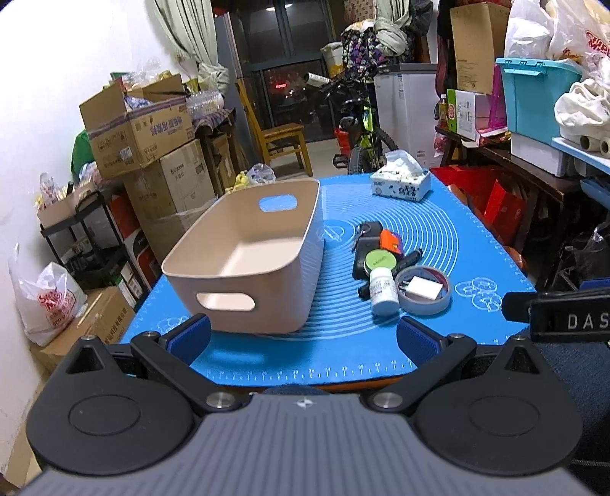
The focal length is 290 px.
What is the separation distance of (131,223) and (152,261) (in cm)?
23.2

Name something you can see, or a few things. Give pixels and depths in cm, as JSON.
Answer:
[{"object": "beige bin", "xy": [244, 263], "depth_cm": 53.1}, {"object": "blue mat", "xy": [427, 229], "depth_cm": 51.7}]

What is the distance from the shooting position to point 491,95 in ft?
2.714

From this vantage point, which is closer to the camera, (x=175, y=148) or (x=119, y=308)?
(x=119, y=308)

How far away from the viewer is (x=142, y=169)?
99.7cm

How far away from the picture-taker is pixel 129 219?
1.116 metres

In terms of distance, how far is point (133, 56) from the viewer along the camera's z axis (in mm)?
1477

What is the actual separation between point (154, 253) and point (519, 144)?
1597 millimetres

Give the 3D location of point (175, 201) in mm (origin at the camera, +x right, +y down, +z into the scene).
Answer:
(-544, -199, 1087)

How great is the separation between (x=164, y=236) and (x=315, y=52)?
270.3cm

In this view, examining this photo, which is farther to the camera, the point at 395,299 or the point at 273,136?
the point at 273,136

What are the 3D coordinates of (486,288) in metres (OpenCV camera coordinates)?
(0.266, 0.057, 0.356)

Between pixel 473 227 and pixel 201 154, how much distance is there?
1.269 m

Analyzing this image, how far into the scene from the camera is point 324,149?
2970 mm

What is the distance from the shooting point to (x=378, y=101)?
1.861m

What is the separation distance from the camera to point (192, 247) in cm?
42.6

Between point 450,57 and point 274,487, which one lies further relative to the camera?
point 450,57

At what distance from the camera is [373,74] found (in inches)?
54.74
